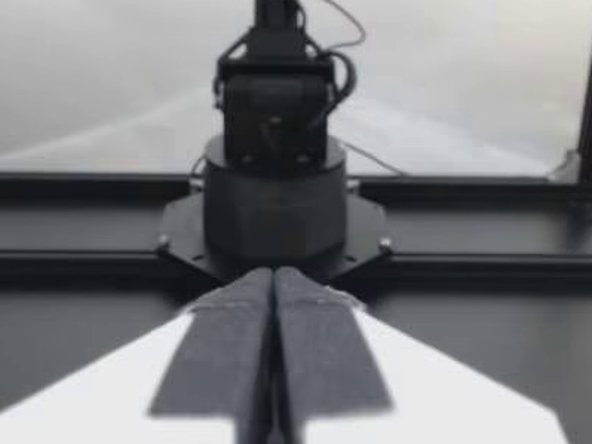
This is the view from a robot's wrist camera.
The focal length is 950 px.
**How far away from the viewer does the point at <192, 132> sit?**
I'd estimate 101.4 cm.

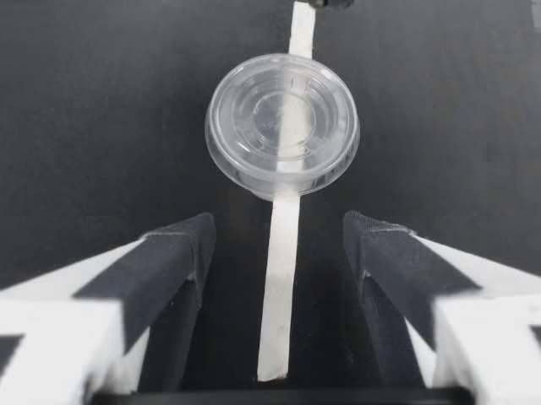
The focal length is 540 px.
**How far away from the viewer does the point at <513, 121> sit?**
I'd estimate 20.3 cm.

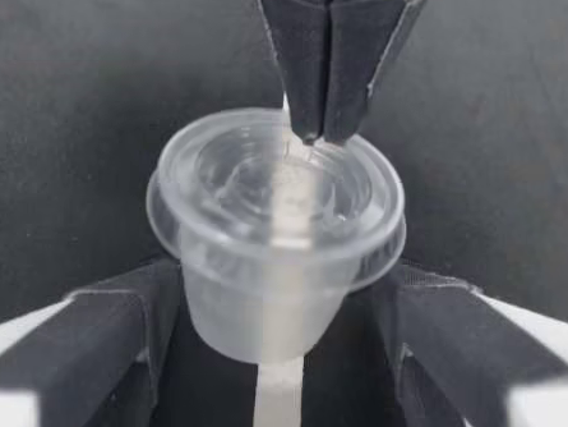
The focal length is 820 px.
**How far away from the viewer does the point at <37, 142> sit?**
I'd estimate 18.1 cm.

